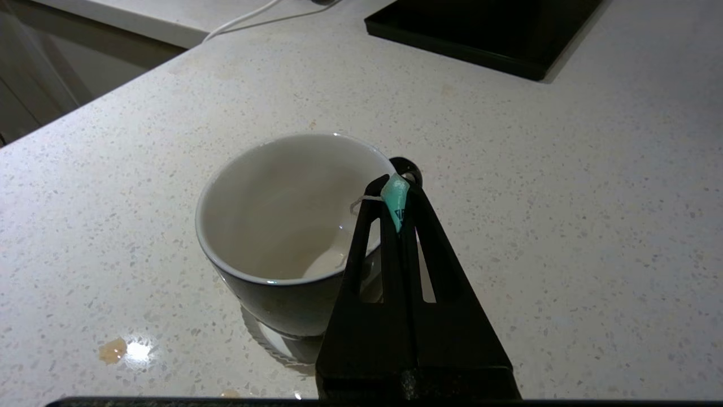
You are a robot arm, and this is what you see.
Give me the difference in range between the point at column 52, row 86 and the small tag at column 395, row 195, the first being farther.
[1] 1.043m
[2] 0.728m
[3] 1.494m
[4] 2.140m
[1]
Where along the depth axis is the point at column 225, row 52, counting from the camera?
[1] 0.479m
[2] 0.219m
[1]
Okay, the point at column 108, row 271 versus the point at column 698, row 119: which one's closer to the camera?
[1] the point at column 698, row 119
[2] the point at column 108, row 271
[2]
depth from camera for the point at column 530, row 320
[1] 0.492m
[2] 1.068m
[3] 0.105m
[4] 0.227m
[4]
